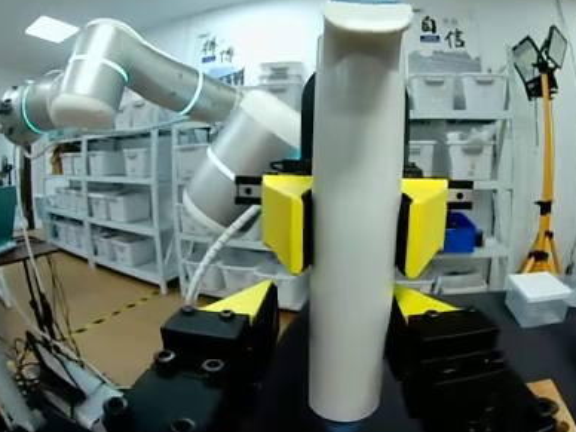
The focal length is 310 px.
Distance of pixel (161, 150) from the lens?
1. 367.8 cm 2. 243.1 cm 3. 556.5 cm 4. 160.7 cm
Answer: 2
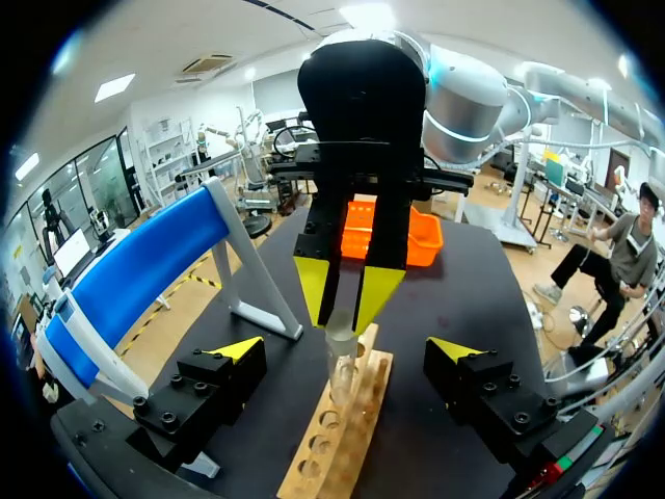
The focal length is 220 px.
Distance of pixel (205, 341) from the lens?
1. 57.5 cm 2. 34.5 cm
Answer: 2
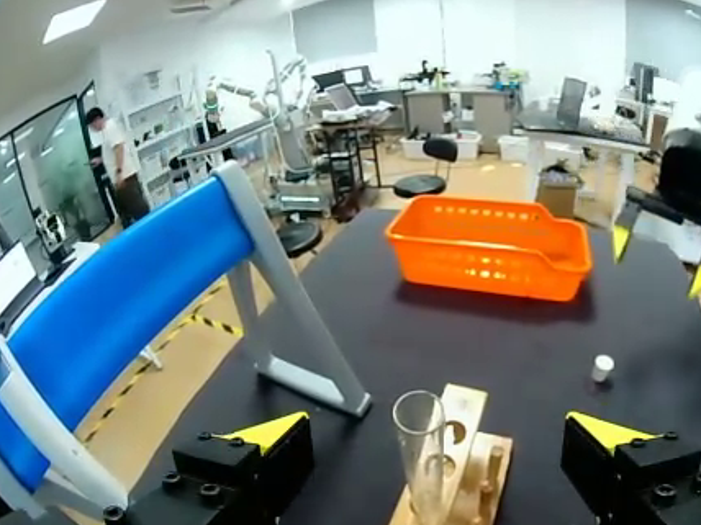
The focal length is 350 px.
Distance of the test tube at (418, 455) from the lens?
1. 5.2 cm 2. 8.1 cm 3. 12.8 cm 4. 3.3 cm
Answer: 3
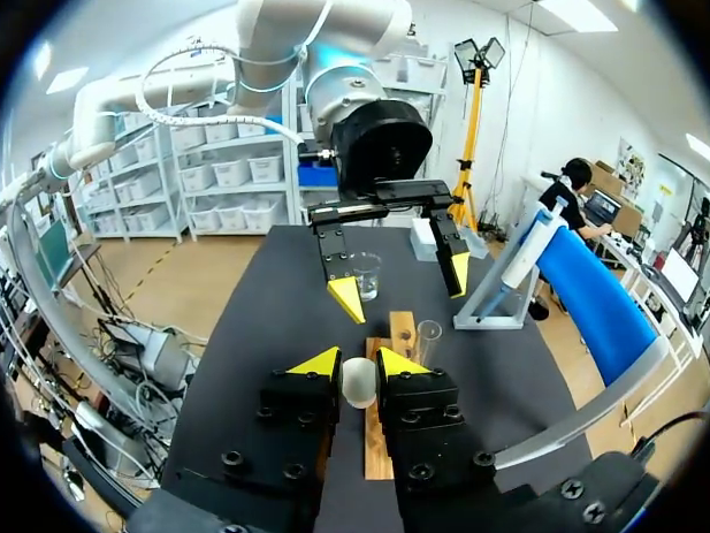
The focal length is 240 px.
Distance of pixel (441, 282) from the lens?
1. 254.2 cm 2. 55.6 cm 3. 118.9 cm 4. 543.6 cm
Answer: 2
